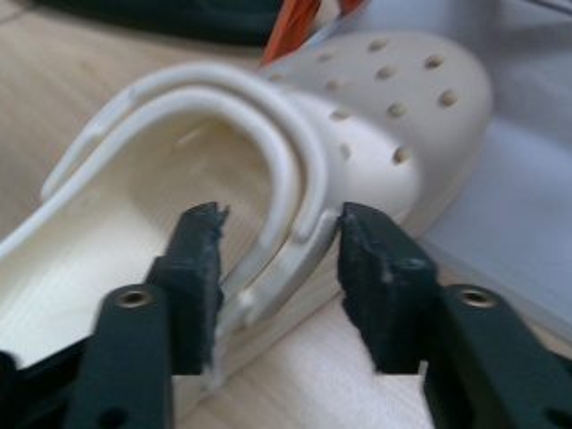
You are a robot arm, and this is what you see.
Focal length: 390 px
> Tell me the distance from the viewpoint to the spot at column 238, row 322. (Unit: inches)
Approximately 4.9 in.
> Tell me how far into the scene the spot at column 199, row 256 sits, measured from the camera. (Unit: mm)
I'd say 76 mm.
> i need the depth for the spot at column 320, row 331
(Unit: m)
The spot at column 320, row 331 sits about 0.181 m away.
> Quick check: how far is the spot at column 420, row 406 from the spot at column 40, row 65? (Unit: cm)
Roughly 31.2 cm in a straight line.
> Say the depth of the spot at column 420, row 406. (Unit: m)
The camera is 0.168 m from the spot at column 420, row 406.
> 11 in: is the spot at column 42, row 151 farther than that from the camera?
nope
